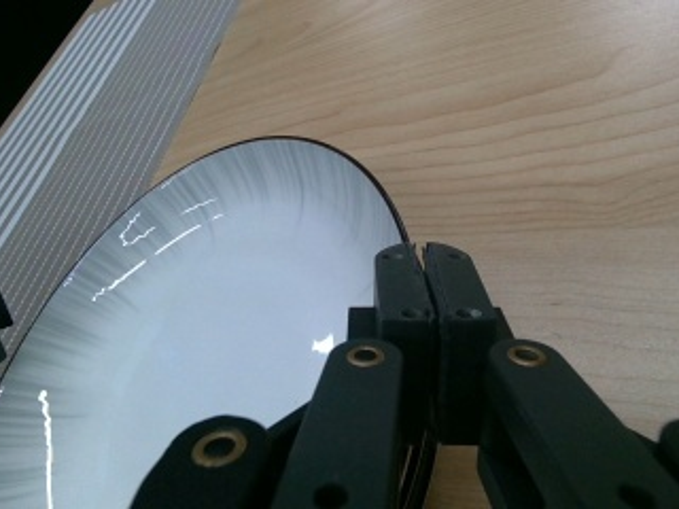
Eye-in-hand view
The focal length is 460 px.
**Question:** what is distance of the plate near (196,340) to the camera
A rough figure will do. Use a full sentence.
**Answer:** In this image, the depth of the plate near (196,340) is roughly 0.20 metres.

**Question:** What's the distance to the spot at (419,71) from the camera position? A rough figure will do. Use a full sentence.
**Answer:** Looking through the camera, the spot at (419,71) is about 0.23 metres away.

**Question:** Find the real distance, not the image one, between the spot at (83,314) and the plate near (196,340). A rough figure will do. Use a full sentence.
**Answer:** As the crow flies, the spot at (83,314) to the plate near (196,340) is 0.05 metres.

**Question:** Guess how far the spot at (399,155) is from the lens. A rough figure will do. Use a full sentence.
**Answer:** In this image, the depth of the spot at (399,155) is roughly 0.21 metres.

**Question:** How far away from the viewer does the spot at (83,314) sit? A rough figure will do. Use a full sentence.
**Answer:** In this image, the depth of the spot at (83,314) is roughly 0.21 metres.

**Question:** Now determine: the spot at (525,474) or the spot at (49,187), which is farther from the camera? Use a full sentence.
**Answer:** Between the spot at (49,187) and the spot at (525,474), the one that lies farther from the camera is the spot at (49,187).

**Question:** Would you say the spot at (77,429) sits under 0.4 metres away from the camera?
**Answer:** Yes

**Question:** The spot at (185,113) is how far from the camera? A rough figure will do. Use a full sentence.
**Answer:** The spot at (185,113) is at a depth of 0.34 metres.

